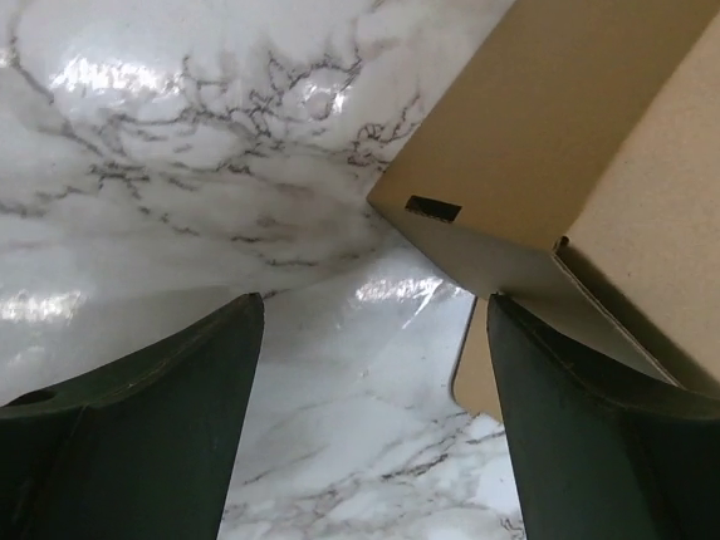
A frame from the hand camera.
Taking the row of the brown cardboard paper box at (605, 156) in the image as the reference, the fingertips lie below it.
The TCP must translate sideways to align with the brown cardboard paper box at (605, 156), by 4.8 cm to the right.
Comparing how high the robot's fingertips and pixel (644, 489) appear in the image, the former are higher.
